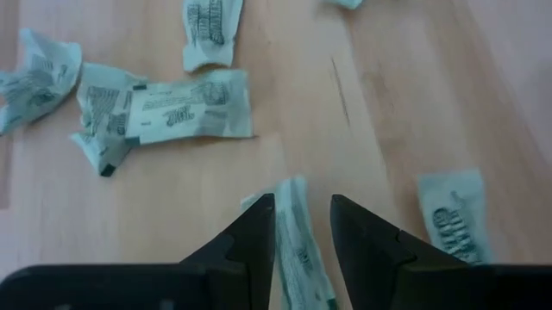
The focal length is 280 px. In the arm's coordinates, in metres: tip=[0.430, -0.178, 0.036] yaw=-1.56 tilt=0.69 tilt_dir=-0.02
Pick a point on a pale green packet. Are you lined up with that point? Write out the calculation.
Pale green packet: at (210, 15)
Going straight down, the gripper lands at: (301, 211)
Offset right in the image ≈ -0.047 m
Offset up in the image ≈ 0.101 m
Image right, in the arm's axes = (cos(yaw), sin(yaw)) = (cos(-1.56), sin(-1.56)) = (0.011, -1.000)
Image up, in the arm's axes = (-sin(yaw), cos(yaw)) = (1.000, 0.011)
Move = offset right * image right + offset up * image up = -0.047 * (0.011, -1.000) + 0.101 * (1.000, 0.011) = (0.100, 0.048) m
Target = tip + move = (0.430, -0.178) + (0.100, 0.048) = (0.530, -0.130) m
Distance to move = sqrt(0.100^2 + 0.048^2) = 0.111 m
Lined up (within 0.02 m)? 0.111 >= 0.02, so no
